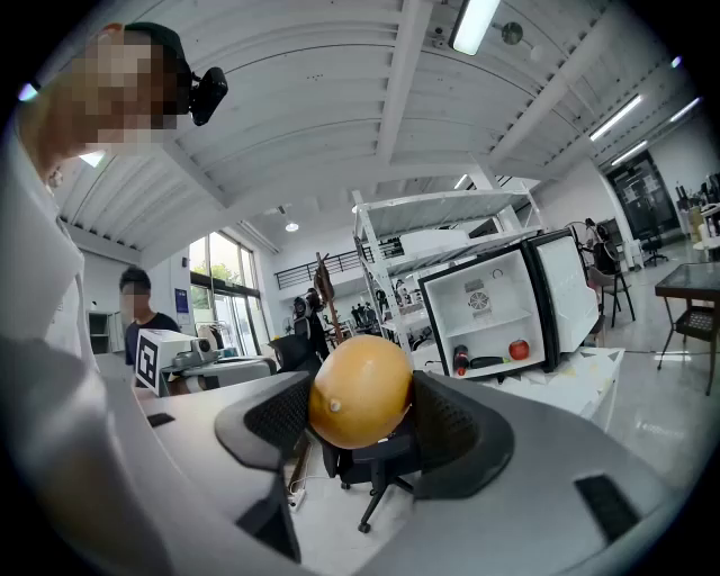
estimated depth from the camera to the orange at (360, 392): 8 centimeters
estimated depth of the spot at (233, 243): 470 centimeters
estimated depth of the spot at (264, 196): 159 centimeters
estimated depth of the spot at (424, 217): 147 centimeters
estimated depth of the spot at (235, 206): 155 centimeters
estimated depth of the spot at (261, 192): 159 centimeters
